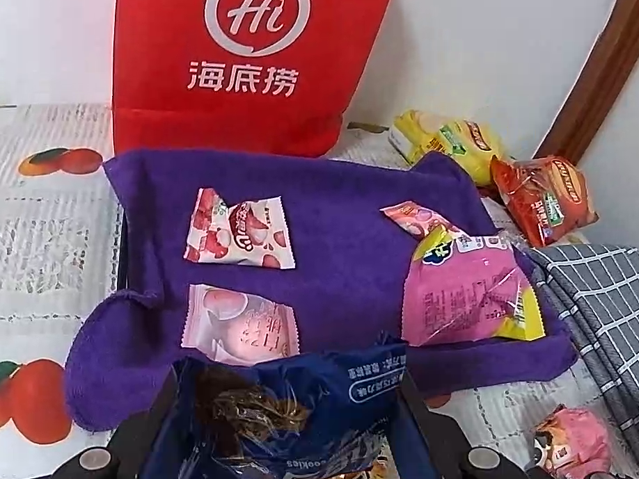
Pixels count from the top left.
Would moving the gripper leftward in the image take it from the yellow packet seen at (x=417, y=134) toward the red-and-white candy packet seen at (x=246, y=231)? Yes.
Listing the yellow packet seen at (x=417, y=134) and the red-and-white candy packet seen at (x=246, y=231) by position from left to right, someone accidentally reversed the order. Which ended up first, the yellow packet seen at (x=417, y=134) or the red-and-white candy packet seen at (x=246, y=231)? The yellow packet.
